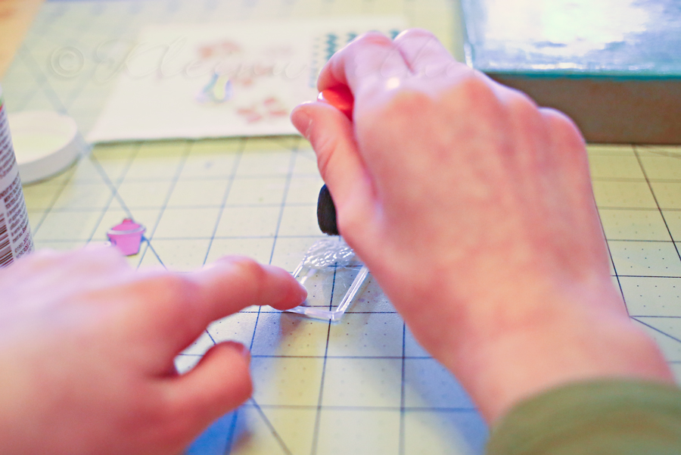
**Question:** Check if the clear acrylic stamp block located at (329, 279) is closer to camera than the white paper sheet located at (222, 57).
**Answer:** yes

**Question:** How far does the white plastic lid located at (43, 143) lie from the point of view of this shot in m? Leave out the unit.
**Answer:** 0.402

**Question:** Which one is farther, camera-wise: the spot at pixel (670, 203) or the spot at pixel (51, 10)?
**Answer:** spot at pixel (51, 10)

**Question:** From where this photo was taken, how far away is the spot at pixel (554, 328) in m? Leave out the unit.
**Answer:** 0.220

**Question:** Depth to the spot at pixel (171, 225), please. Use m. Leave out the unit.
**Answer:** 0.341

